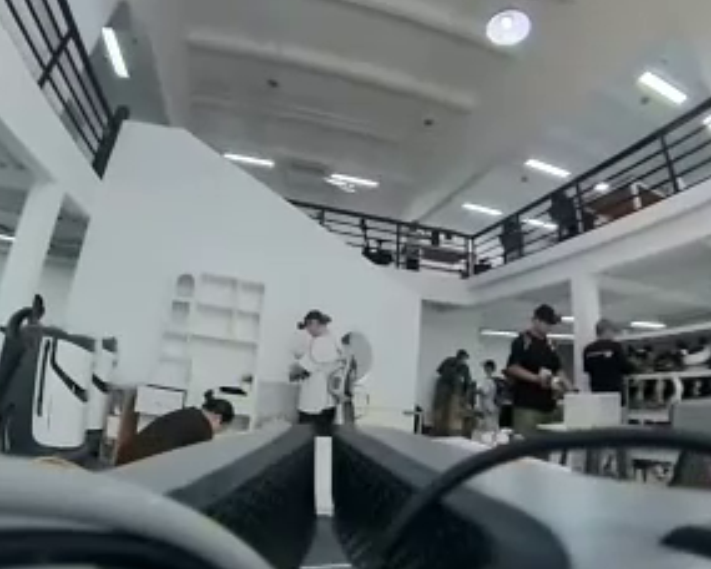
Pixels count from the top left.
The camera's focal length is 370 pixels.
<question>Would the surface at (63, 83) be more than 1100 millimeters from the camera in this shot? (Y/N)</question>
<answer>Y.</answer>
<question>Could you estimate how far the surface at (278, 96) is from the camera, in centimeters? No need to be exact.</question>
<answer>It's about 653 centimeters away.</answer>
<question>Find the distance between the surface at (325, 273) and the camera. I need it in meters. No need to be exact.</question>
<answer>4.23 meters from the camera.</answer>
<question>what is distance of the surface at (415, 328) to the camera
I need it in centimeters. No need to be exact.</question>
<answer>Roughly 454 centimeters from the viewpoint.</answer>
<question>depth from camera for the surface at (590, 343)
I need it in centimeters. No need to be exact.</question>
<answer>407 centimeters or so.</answer>
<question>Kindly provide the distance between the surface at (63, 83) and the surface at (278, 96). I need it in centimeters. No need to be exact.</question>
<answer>The distance is about 449 centimeters.</answer>
